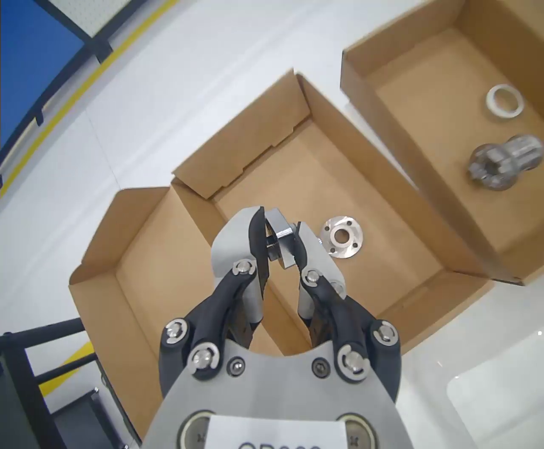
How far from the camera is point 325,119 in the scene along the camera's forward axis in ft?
0.890

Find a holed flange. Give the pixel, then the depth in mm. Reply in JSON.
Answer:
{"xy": [340, 237], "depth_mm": 273}

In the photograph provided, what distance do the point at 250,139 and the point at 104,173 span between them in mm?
771

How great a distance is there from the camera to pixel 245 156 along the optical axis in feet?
0.960

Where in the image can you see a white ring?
[504,102]

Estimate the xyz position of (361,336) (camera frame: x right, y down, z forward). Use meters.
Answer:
(0.031, 0.038, 0.068)

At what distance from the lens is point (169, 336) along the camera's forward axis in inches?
2.86

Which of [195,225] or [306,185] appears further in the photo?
[306,185]

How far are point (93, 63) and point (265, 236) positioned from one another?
1.776 m

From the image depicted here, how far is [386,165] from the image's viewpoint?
23.0cm

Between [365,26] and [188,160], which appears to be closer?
[188,160]

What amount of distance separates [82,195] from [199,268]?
864 mm

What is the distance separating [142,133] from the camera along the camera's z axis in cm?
69.7

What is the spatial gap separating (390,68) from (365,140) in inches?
5.74

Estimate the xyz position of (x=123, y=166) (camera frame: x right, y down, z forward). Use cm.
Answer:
(-51.9, -21.1, 69.5)

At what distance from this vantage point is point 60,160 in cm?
94.6

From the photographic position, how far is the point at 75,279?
0.985 feet

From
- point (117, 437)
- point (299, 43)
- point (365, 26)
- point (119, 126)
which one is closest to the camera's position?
point (365, 26)

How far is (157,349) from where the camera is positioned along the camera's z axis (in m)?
0.309

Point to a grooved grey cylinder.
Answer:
(504, 165)

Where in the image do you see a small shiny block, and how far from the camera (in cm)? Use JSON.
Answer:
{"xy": [279, 232], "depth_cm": 11.9}
